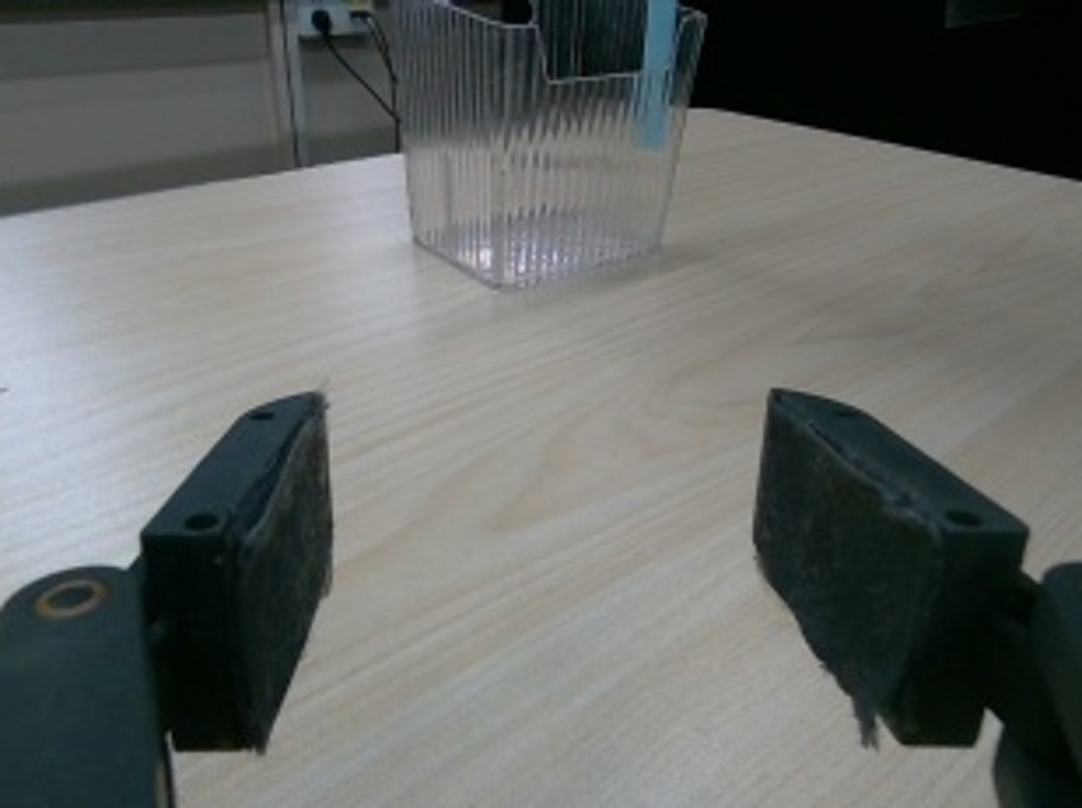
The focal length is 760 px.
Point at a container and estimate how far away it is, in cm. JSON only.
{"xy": [541, 127], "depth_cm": 29.6}
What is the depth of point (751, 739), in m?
0.15
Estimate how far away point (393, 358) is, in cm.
27.5
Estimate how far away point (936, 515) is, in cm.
6.8
